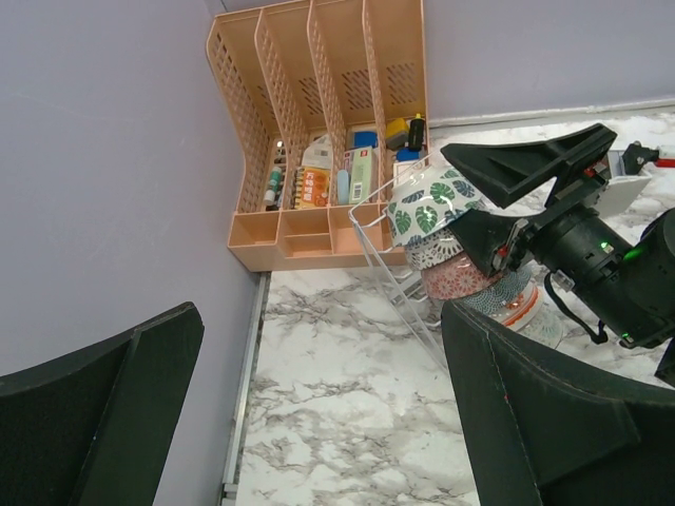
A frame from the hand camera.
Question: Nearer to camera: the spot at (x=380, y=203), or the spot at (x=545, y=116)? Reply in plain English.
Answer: The spot at (x=380, y=203) is closer.

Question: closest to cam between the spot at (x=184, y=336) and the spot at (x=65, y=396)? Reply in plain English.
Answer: Pretty sure it's the spot at (x=65, y=396).

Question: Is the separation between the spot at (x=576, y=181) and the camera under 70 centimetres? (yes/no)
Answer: yes

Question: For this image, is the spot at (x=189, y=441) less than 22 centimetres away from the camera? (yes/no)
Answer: no

